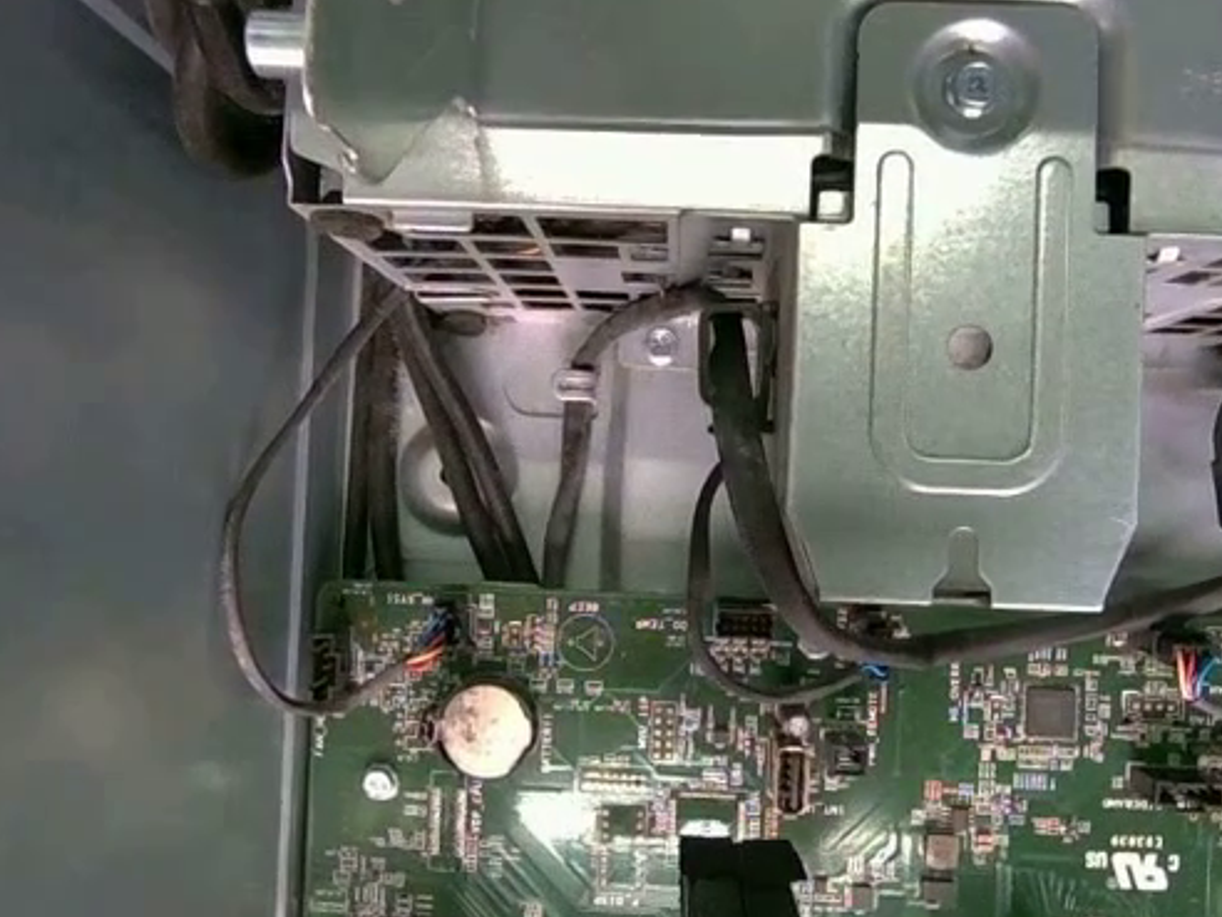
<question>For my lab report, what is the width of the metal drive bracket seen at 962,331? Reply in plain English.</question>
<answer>For the metal drive bracket seen at 962,331, the width is 4.8 cm.</answer>
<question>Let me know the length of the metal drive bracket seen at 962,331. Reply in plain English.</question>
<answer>In real life, the metal drive bracket seen at 962,331 is about 8.3 cm long.</answer>
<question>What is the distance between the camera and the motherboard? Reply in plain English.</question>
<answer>From the lens, the motherboard is about 21.3 cm away.</answer>
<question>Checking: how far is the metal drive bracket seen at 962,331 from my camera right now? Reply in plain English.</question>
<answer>The camera depth at the metal drive bracket seen at 962,331 is 13.6 cm.</answer>
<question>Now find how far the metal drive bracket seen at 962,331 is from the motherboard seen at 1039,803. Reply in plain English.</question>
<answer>The distance separating the motherboard seen at 1039,803 and the metal drive bracket seen at 962,331 is roughly 12.8 cm.</answer>
